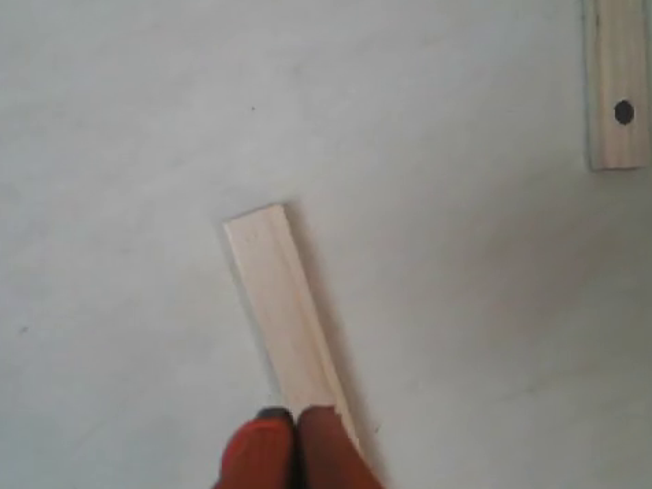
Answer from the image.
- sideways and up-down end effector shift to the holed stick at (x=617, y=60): 100 millimetres right; 60 millimetres up
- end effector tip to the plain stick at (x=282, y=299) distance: 79 millimetres
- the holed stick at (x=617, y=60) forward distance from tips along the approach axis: 120 millimetres
